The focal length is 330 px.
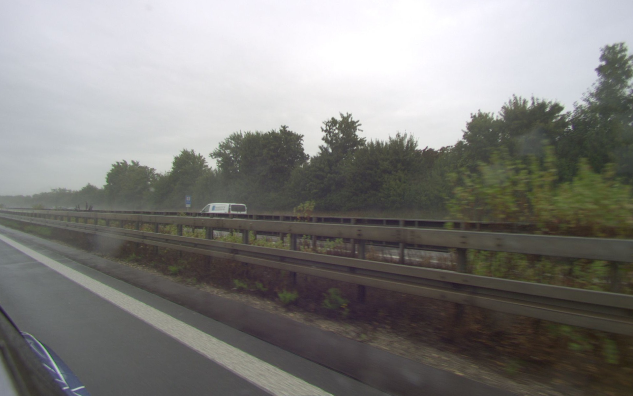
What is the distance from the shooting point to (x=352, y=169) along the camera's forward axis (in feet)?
112

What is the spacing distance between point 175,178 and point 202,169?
18.9 feet

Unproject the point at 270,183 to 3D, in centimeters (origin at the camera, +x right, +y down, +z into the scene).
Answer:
(-545, -173, 4353)

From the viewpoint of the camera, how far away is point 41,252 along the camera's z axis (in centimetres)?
1050

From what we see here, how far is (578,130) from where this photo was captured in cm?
2327

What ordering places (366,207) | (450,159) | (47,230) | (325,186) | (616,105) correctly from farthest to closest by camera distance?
(325,186) → (366,207) → (450,159) → (616,105) → (47,230)

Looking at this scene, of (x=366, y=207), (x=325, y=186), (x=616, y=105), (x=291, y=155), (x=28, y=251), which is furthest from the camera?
(x=291, y=155)

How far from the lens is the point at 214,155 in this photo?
49.2 meters

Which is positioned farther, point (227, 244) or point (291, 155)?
point (291, 155)

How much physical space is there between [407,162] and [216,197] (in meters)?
31.6

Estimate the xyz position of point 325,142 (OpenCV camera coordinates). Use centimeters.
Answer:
(168, -617, 3840)

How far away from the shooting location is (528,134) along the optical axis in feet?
82.2

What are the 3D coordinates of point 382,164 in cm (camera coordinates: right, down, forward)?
(693, -307, 3224)

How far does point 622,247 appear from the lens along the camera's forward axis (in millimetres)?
2715

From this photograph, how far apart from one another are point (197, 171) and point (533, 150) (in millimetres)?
51030

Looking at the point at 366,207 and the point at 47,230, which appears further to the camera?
the point at 366,207

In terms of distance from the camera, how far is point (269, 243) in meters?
10.8

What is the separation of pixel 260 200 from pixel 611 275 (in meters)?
41.5

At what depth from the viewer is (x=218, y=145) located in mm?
50463

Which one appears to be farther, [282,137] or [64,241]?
[282,137]

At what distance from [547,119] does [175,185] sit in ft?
185

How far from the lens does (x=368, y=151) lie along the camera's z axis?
111ft

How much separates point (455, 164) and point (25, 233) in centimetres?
3051
